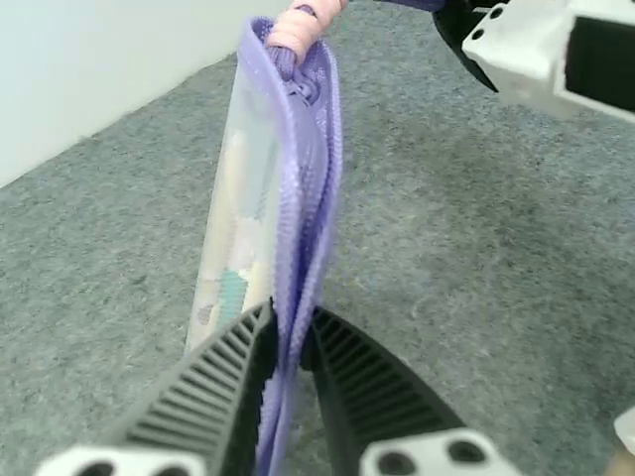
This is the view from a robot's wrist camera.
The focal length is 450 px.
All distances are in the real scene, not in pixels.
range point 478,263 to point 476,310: 3.9 centimeters
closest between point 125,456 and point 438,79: Point 125,456
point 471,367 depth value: 27.7 centimeters
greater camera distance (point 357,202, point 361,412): Point 357,202
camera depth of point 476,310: 30.1 centimeters
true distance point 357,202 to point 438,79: 19.1 centimeters
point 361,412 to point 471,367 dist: 21.2 centimeters
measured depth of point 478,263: 32.4 centimeters
